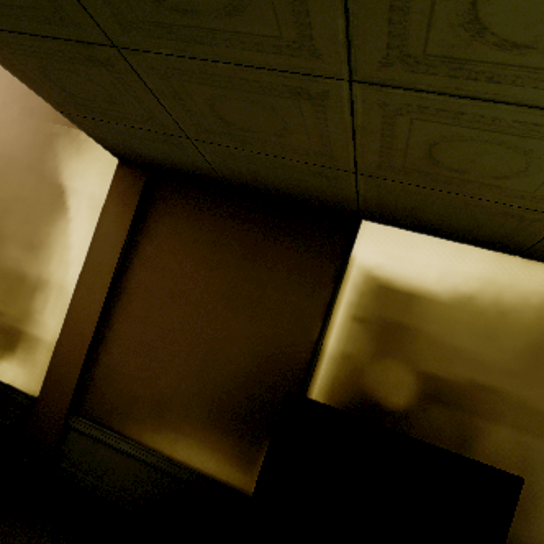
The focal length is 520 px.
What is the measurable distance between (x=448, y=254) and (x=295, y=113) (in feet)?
6.04

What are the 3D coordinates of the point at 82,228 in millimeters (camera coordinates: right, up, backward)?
(-1632, 375, -4266)

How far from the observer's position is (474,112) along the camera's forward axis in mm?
1986

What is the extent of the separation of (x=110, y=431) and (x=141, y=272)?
1.28m

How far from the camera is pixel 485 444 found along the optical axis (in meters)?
3.56

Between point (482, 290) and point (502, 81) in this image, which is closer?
point (502, 81)

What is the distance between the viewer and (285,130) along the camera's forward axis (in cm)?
261

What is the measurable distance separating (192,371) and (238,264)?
2.89 ft

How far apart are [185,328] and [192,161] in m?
1.26

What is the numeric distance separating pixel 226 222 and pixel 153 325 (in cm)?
99

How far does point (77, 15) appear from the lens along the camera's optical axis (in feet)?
6.50

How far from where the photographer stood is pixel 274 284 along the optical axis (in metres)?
3.93

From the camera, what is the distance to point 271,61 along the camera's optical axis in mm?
1974

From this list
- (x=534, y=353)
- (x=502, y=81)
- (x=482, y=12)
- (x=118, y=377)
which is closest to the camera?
(x=482, y=12)

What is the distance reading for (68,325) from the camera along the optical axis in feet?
13.4

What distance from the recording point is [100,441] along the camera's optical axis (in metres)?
3.93

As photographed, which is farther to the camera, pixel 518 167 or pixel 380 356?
pixel 380 356

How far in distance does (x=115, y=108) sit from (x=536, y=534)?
11.7ft

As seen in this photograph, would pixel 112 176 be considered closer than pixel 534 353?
No

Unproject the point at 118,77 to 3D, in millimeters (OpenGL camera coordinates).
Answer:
(-766, 960, -2497)

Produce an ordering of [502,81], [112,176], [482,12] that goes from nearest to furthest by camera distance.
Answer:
[482,12], [502,81], [112,176]

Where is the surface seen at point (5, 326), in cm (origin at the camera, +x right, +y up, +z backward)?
(-234, -48, -424)

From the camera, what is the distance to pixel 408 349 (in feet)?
12.2
